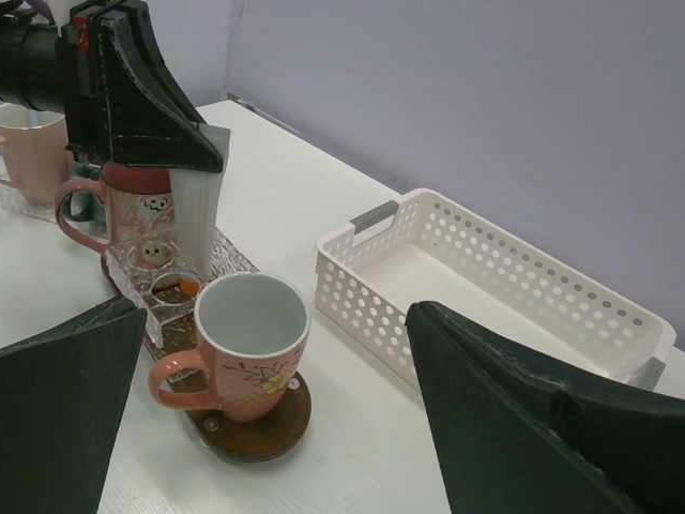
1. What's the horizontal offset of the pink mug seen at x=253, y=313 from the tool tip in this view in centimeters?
Left by 2.1 cm.
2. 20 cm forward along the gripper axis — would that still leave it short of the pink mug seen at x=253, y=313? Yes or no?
No.
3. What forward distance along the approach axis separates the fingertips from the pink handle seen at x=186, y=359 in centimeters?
Approx. 6.3 cm.
